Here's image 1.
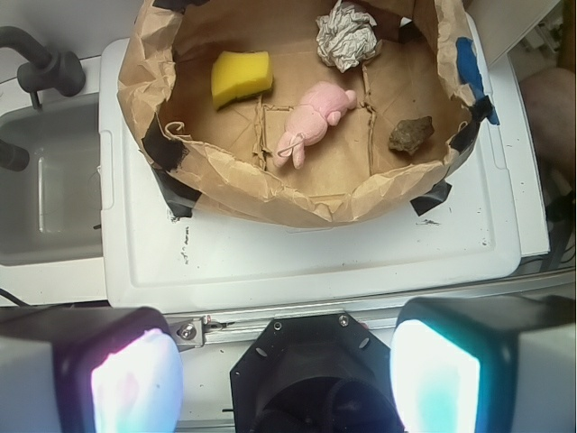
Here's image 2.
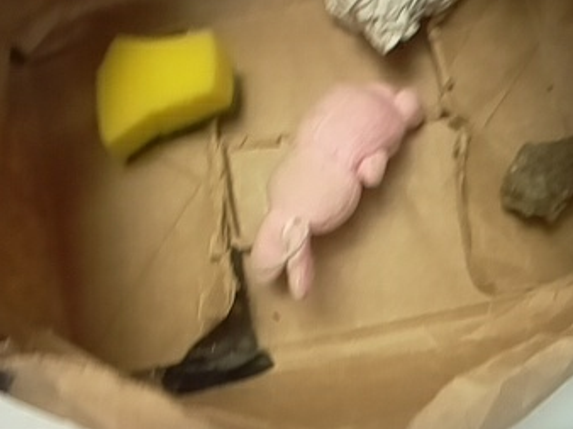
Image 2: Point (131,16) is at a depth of 282 millimetres.
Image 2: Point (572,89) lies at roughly 253 millimetres from the camera.
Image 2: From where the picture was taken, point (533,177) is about 227 millimetres away.
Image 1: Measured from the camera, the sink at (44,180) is 330 millimetres away.
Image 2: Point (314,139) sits 224 millimetres from the camera.
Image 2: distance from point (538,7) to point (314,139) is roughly 133 millimetres
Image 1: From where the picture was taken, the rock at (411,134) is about 266 millimetres away.
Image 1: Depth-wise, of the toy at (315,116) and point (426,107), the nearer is the toy at (315,116).
